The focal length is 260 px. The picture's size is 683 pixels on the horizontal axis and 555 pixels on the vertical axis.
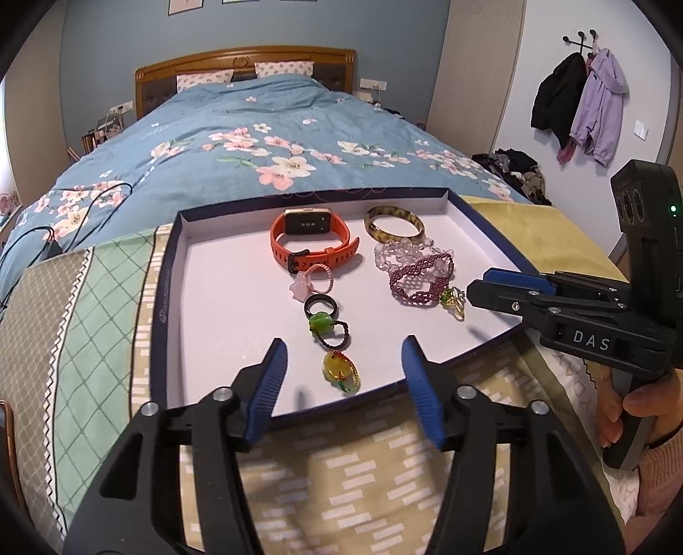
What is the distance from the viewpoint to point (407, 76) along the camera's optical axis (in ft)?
6.19

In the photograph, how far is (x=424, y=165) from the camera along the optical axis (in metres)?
0.69

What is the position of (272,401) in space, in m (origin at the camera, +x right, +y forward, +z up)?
(-0.027, 0.089, -0.047)

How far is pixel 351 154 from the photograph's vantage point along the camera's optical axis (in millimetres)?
698

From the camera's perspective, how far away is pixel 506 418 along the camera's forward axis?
0.206ft

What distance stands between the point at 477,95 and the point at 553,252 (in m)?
2.07

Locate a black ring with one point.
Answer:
(320, 305)

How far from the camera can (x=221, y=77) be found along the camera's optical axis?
4.368 feet

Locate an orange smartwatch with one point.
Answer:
(313, 243)

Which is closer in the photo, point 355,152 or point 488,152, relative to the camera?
point 355,152

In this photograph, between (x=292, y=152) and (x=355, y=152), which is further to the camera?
(x=355, y=152)

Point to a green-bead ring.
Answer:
[326, 326]

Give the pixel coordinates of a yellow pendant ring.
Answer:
(339, 369)

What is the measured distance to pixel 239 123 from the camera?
27.32 inches

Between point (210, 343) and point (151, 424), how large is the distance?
3.99 inches

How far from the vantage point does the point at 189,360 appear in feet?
0.45

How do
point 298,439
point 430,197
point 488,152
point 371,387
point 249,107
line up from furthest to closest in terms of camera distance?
point 488,152
point 249,107
point 430,197
point 371,387
point 298,439

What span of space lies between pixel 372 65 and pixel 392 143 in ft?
5.39

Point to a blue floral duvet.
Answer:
(255,141)

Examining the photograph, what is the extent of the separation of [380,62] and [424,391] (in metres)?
2.56

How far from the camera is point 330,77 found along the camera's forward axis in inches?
64.83

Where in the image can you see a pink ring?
(309,281)

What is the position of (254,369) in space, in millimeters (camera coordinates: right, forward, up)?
(-33, 88, -34)
